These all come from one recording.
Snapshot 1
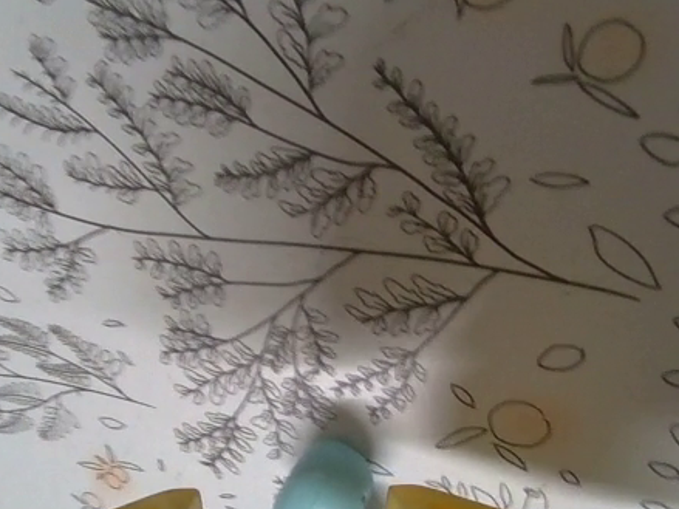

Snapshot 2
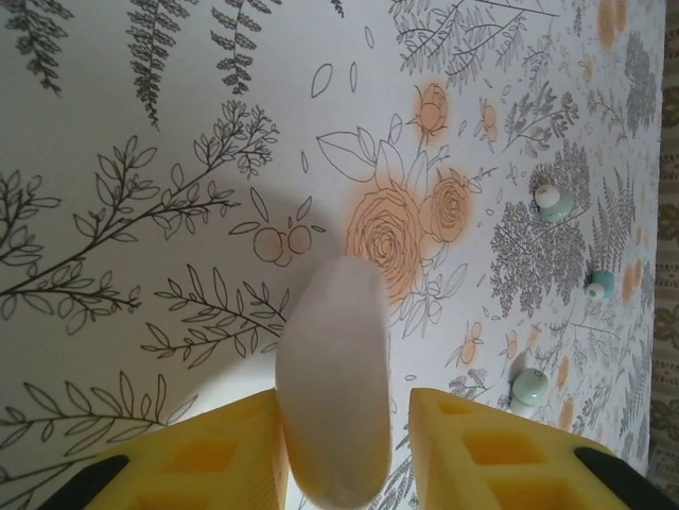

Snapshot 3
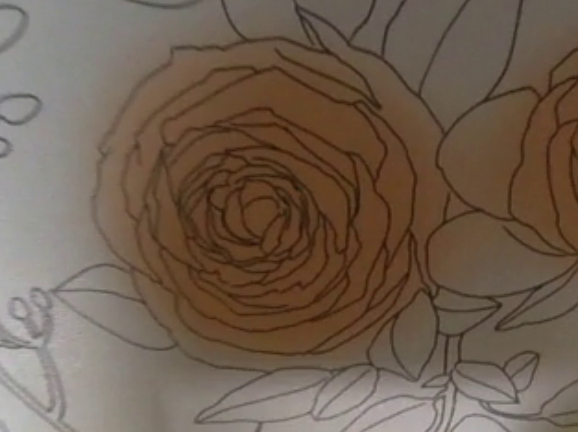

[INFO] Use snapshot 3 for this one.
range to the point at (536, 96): 7.5 cm
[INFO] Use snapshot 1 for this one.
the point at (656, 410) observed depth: 8.8 cm
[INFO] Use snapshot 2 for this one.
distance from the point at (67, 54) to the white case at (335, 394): 7.9 cm
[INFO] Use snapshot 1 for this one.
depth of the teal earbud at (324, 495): 10.0 cm
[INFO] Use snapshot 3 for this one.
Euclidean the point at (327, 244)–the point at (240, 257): 1.0 cm
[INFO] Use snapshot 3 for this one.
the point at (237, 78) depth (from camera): 7.7 cm
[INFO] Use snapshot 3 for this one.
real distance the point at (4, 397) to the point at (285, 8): 6.3 cm
